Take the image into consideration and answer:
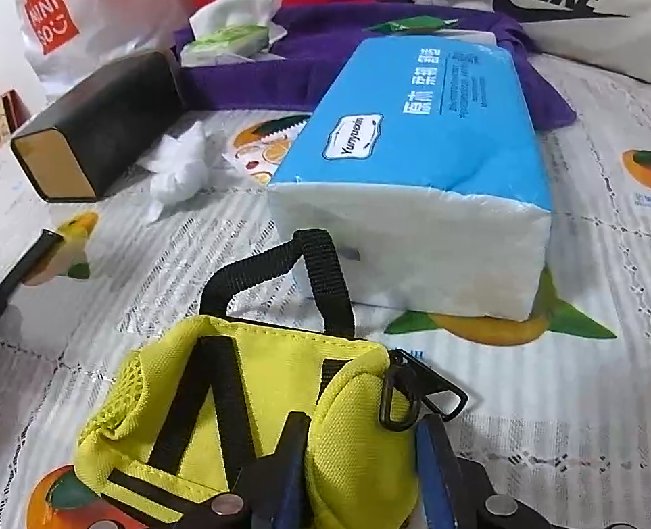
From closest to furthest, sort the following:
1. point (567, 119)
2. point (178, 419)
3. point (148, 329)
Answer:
1. point (178, 419)
2. point (148, 329)
3. point (567, 119)

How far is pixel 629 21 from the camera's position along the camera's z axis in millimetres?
282

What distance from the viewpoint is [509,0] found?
1.068 feet

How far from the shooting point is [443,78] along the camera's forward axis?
0.157m

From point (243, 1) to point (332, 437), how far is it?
16.82 inches

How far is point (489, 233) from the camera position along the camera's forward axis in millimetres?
116

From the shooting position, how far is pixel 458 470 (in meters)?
0.079

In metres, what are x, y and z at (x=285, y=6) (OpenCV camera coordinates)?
(-0.053, -0.306, 0.422)

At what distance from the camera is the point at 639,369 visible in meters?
0.117

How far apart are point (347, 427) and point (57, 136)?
24.3 cm

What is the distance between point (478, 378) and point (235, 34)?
339 mm

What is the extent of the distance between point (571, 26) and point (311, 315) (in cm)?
39.3

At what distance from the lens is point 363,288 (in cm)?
15.0

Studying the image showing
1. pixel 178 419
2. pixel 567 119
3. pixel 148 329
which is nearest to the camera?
pixel 178 419

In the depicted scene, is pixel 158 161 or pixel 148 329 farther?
pixel 158 161

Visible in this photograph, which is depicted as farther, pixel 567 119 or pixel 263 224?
pixel 567 119

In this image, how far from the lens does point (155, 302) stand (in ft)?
0.572

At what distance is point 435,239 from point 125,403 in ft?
0.353

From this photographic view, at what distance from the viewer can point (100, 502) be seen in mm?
113

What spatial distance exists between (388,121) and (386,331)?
0.242 ft

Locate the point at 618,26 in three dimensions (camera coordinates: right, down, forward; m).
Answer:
(0.280, -0.256, 0.290)

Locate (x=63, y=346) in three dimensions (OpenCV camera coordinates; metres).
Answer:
(-0.124, 0.034, 0.166)
